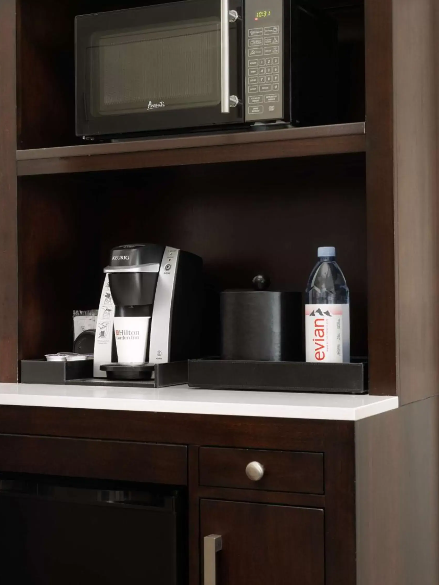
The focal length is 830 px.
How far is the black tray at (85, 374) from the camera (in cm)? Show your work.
Opposite edges: (20, 371), (187, 375)
Real span ~ 34.4 cm
Apparent span = sqrt((187 - 20)**2 + (375 - 371)**2) = 167 px
Depth = focal length * real span / apparent span = 830 * 34.4 / 167 = 171.0 cm
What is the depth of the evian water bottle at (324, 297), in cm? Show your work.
Opposite edges: (327, 246), (327, 362)
Real span ~ 21.4 cm
Apparent span = 362 - 246 = 116 px
Depth = focal length * real span / apparent span = 830 * 21.4 / 116 = 153.1 cm
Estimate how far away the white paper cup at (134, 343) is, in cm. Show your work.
Opposite edges: (131, 316), (131, 364)
Real span ~ 9.7 cm
Apparent span = 364 - 316 = 48 px
Depth = focal length * real span / apparent span = 830 * 9.7 / 48 = 167.7 cm
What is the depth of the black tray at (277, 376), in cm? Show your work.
Opposite edges: (187, 375), (366, 377)
Real span ~ 32.7 cm
Apparent span = sqrt((366 - 187)**2 + (377 - 375)**2) = 179 px
Depth = focal length * real span / apparent span = 830 * 32.7 / 179 = 151.6 cm
